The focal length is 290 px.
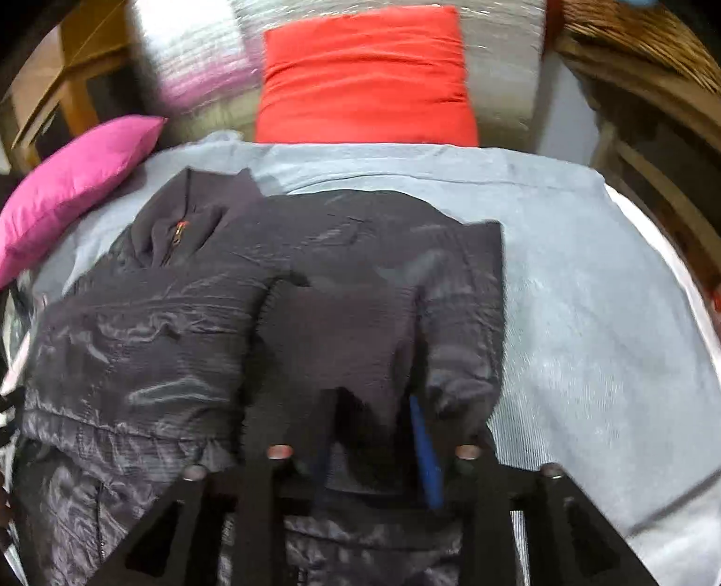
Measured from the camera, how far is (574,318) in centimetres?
16.8

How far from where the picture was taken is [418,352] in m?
0.143

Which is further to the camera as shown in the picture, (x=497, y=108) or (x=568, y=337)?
(x=497, y=108)

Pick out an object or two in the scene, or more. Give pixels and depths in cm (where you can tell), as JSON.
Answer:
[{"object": "pink pillow", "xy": [69, 188]}, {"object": "red cushion", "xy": [365, 75], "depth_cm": 40.7}, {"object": "pale blue-grey blanket", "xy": [599, 319], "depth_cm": 16.9}, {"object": "silver quilted backing", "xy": [192, 52]}]

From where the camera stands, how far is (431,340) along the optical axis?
0.149m

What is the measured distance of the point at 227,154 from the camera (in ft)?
1.111

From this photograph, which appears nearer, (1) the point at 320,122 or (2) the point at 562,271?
(2) the point at 562,271

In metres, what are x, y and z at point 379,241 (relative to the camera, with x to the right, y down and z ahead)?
(0.013, -0.037, 0.206)

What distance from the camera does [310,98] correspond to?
0.423m

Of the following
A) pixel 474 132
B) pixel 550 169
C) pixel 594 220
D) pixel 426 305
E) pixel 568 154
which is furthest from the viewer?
pixel 568 154

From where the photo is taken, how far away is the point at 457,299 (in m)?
0.164

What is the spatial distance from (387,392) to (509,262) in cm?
15.1

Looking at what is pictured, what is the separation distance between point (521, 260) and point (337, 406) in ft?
0.615

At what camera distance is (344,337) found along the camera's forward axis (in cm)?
15.6

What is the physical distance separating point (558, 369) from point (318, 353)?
147mm

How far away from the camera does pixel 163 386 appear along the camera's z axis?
131 mm

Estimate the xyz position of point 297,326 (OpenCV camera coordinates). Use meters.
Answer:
(-0.038, 0.019, 0.168)

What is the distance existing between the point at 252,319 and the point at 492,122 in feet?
2.228
